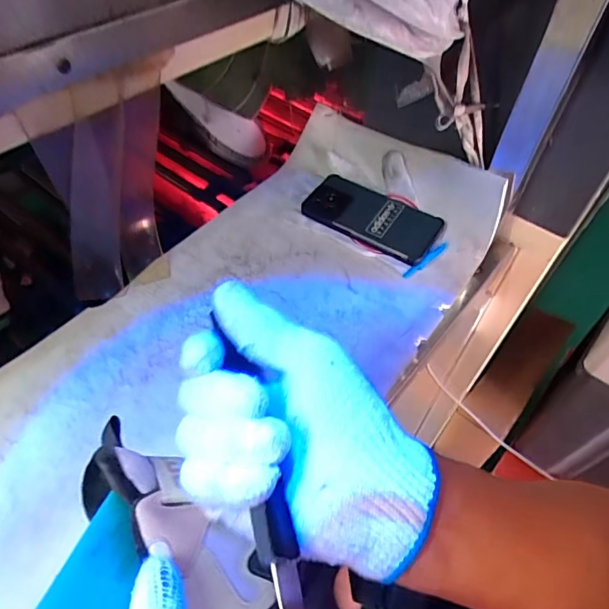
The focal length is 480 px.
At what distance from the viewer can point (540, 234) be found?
58.9cm

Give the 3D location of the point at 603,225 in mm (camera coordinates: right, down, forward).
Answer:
(662, -176, 1053)

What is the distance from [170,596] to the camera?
19.2 cm

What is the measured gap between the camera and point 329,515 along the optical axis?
0.218 metres

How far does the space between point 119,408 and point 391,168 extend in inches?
17.22

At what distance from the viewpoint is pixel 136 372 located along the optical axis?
0.460 metres

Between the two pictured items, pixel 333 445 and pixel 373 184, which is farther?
pixel 373 184

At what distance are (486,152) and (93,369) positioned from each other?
46.9 cm

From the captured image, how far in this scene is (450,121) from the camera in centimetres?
48.8

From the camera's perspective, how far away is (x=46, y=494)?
1.244 feet

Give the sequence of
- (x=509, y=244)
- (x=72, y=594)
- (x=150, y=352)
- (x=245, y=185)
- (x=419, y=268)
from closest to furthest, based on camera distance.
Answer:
1. (x=72, y=594)
2. (x=150, y=352)
3. (x=419, y=268)
4. (x=509, y=244)
5. (x=245, y=185)

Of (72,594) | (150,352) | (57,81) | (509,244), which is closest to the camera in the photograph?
(72,594)

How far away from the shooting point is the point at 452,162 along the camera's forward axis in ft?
1.853

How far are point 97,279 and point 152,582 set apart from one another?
0.365m

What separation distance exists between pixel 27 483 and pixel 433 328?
40.8 cm

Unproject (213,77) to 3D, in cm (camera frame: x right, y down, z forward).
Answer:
(-13.3, -33.2, 69.6)

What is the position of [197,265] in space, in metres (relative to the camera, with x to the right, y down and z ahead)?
(-0.124, -0.045, 0.553)

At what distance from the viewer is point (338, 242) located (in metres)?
0.584

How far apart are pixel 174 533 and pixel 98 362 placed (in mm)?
274

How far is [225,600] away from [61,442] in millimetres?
262

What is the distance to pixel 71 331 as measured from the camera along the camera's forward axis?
47.9cm

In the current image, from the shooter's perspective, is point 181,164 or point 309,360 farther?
point 181,164

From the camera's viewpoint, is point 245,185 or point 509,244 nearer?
point 509,244
